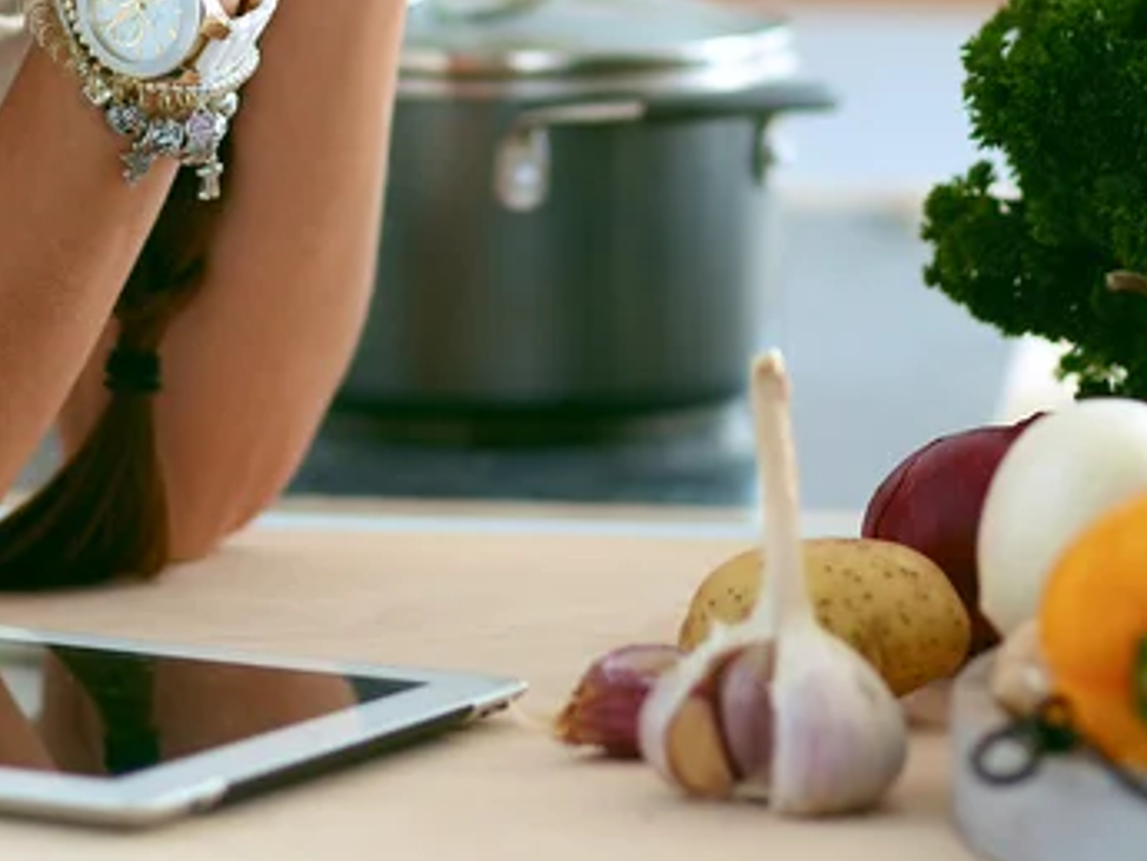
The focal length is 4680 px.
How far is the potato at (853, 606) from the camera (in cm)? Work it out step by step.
Edges: (695, 589), (972, 649)
Physical size ≈ 6.1 cm
Size in the image = √((972 − 695)² + (649 − 589)²) = 283 px
Distance from the camera = focal length × physical size ÷ size in the image = 4680 × 6.1 ÷ 283 = 100.9 cm
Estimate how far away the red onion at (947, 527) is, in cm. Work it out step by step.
Edges: (1022, 421), (972, 651)
Physical size ≈ 5.3 cm
Size in the image = √((1022 − 972)² + (651 − 421)²) = 235 px
Distance from the camera = focal length × physical size ÷ size in the image = 4680 × 5.3 ÷ 235 = 105.5 cm
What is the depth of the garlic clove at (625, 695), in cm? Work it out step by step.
Edges: (656, 643), (611, 757)
Physical size ≈ 2.6 cm
Size in the image = √((656 − 611)² + (757 − 643)²) = 123 px
Distance from the camera = focal length × physical size ÷ size in the image = 4680 × 2.6 ÷ 123 = 98.9 cm
